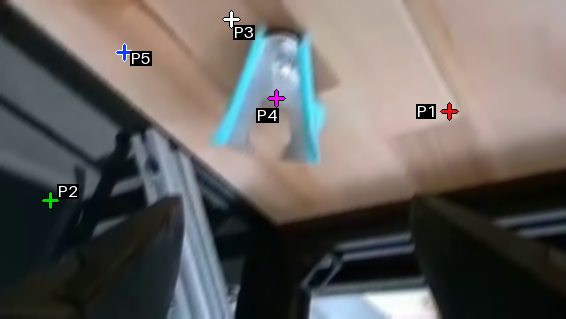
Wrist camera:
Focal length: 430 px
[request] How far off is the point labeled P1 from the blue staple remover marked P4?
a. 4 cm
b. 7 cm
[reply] b
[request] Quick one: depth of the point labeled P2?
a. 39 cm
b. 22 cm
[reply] b
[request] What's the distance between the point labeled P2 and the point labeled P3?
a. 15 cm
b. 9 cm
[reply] a
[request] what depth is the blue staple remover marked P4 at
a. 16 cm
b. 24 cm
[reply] a
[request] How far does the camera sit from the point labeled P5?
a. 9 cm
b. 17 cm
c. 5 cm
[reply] b
